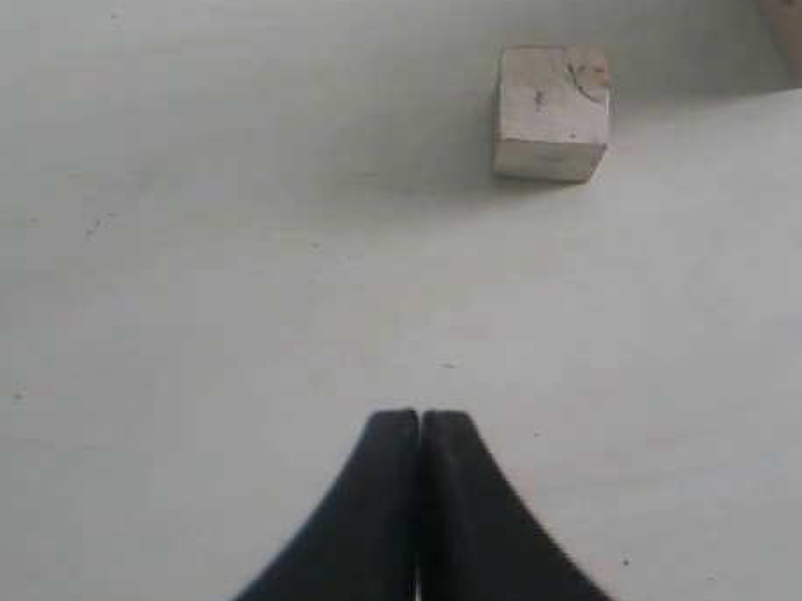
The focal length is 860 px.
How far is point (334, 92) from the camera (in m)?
0.364
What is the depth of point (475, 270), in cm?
33.9
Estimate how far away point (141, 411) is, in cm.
32.5
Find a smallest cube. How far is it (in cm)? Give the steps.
Position in the image: (552, 99)
Endpoints: (548, 180), (558, 48)
Apparent size = √((558 - 548)² + (180 - 48)²) = 132 px
True size ≈ 5.0 cm
Depth = focal length × true size / apparent size = 860 × 5.0 / 132 = 32.6 cm
